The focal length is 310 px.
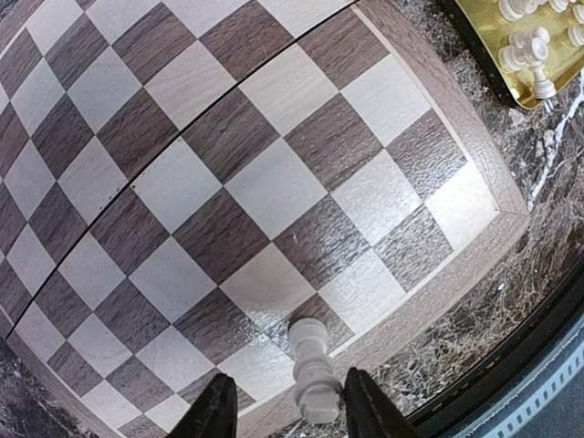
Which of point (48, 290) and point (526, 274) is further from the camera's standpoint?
point (526, 274)

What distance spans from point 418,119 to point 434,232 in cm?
5.0

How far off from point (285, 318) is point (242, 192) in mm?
58

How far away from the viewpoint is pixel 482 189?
12.9cm

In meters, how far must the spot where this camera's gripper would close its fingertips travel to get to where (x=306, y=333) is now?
0.036

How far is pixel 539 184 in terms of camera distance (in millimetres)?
155

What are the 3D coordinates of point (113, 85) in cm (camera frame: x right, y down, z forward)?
(-7.5, -5.9, 11.5)

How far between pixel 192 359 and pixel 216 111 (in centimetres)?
11.3

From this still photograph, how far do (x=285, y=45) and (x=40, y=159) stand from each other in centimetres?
12.6

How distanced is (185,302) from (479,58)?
20.2cm

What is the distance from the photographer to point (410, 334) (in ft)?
0.456

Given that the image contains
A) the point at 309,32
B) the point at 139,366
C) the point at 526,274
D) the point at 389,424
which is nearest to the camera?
the point at 389,424

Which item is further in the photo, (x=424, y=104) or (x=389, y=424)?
(x=424, y=104)

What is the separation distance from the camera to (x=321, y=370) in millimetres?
95

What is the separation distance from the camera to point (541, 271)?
0.164 m

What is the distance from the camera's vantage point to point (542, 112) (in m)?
0.148

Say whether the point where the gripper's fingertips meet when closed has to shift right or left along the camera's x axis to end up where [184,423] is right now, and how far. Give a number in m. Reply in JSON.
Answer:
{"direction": "left", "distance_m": 0.027}

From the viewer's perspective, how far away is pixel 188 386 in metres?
0.139

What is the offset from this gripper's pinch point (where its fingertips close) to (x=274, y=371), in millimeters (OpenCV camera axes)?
(-7, 19, 47)

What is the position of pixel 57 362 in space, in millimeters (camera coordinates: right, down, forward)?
(-132, 83, 135)

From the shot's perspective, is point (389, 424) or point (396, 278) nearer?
point (389, 424)

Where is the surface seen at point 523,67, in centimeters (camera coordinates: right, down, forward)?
(14.1, -9.0, 13.2)

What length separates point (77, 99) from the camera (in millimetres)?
115

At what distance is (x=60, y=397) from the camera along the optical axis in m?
0.140

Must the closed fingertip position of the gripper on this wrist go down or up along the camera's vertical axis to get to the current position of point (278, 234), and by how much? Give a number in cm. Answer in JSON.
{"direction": "up", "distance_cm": 4.8}

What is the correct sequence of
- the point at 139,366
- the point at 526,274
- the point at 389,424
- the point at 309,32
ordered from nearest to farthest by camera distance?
the point at 389,424 < the point at 309,32 < the point at 139,366 < the point at 526,274

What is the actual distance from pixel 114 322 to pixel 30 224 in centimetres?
6.7
